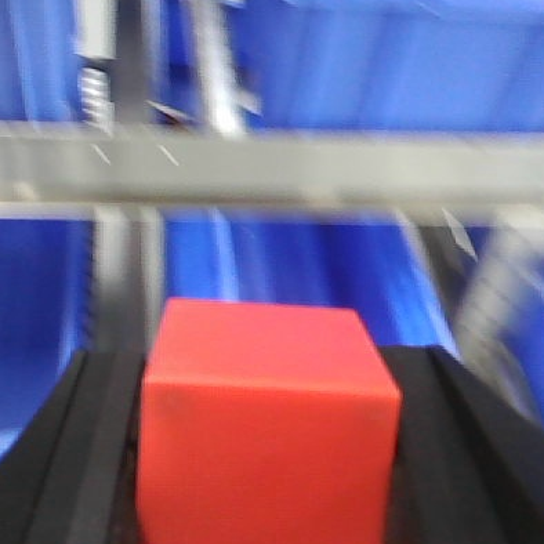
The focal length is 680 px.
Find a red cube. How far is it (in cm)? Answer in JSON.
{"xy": [271, 408], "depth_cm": 8.8}
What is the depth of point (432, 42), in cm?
59.7
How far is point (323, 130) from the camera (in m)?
0.653
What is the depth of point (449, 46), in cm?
60.1
